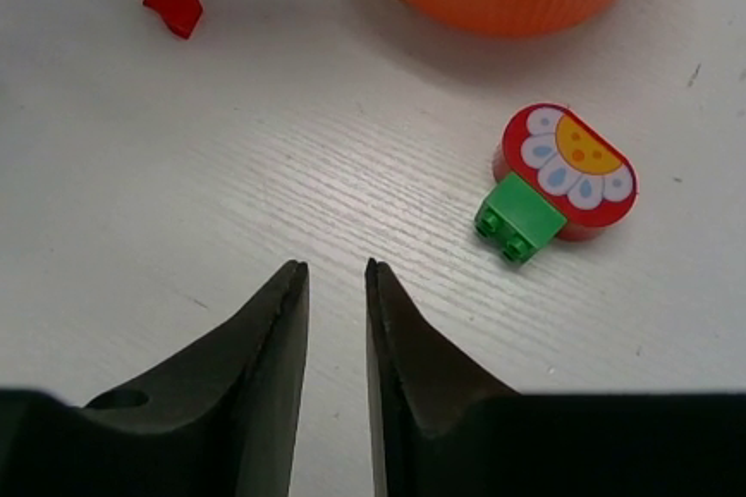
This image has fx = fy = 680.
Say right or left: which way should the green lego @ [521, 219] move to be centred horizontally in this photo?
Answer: left
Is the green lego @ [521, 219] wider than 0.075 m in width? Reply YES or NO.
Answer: NO
